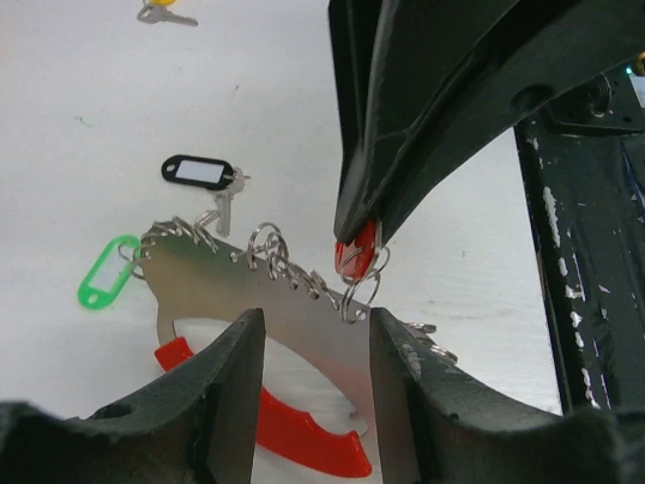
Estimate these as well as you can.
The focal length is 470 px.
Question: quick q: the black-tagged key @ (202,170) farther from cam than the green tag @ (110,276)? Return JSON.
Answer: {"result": true}

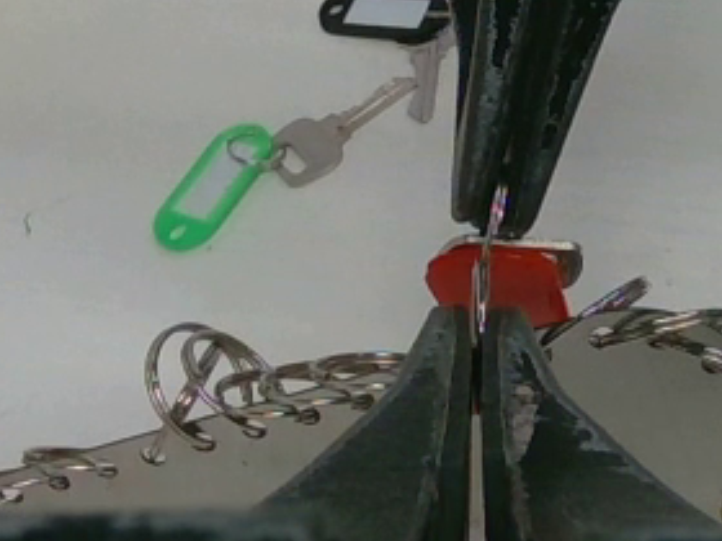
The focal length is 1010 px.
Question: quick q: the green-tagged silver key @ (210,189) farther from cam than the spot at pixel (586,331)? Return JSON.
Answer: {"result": true}

